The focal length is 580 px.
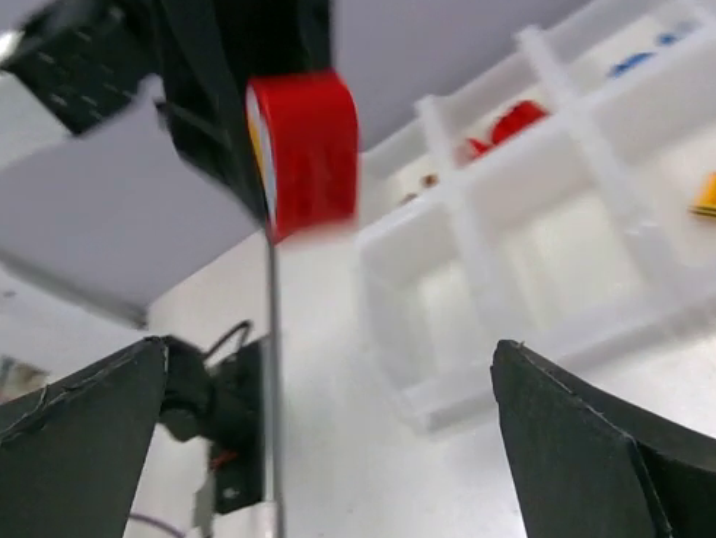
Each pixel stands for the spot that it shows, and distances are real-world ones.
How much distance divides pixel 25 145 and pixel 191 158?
154 millimetres

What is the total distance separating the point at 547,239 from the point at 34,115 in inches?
16.60

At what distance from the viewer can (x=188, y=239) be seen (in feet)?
2.791

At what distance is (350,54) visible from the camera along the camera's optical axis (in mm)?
648

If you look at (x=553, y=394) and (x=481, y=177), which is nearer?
(x=553, y=394)

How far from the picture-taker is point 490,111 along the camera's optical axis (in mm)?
661

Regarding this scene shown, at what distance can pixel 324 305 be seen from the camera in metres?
0.688

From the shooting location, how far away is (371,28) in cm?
63.2

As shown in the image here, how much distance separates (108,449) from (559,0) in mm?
670

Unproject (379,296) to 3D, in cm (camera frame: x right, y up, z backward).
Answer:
(2.1, -2.7, -56.5)

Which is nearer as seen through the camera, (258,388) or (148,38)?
(148,38)

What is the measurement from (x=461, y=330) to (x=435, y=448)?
112mm

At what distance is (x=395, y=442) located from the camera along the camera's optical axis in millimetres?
531

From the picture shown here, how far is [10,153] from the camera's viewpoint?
352 mm

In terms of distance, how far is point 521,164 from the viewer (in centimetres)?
50.8

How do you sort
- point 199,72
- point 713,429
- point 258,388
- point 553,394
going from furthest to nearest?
point 258,388 > point 713,429 > point 199,72 > point 553,394

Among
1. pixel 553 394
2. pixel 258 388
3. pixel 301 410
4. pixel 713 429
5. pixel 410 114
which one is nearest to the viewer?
pixel 553 394

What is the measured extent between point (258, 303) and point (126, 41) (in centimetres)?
48.2

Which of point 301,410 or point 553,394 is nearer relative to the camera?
point 553,394

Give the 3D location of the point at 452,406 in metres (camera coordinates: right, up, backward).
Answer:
(0.084, -0.122, -0.510)

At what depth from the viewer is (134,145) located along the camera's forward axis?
72.0 centimetres

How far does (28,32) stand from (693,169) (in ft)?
1.615

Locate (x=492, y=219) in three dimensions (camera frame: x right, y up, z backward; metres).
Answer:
(0.129, 0.048, -0.556)
